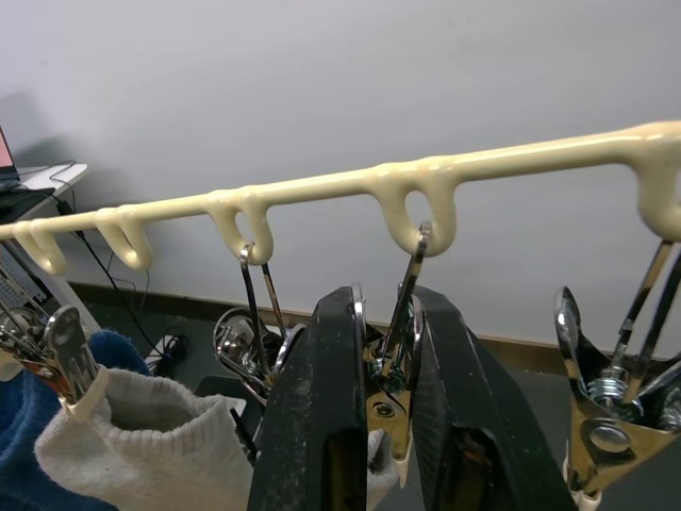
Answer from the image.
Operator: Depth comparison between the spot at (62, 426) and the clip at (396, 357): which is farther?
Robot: the spot at (62, 426)
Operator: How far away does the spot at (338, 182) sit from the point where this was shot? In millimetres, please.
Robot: 90 millimetres
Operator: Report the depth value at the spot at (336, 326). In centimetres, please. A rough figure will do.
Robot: 8 centimetres
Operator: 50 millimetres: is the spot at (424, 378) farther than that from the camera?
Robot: yes
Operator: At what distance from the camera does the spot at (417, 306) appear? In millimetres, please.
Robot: 85 millimetres
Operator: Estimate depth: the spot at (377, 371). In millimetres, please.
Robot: 90 millimetres
